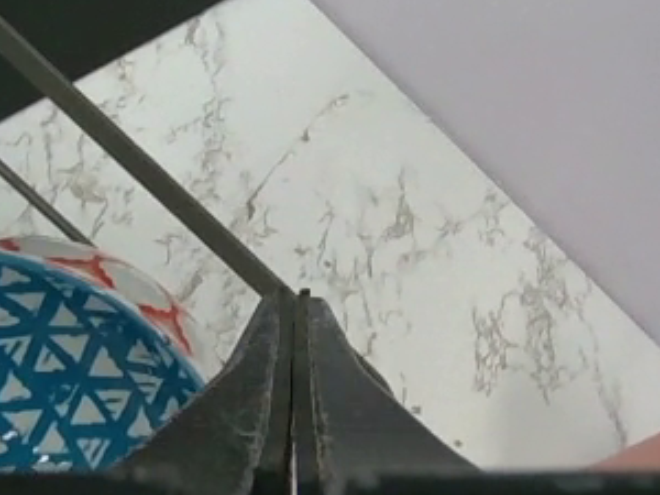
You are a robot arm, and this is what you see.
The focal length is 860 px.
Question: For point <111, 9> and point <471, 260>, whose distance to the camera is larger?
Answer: point <471, 260>

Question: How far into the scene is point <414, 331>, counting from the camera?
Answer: 43.2 centimeters

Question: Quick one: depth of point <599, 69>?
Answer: 45.7 centimeters

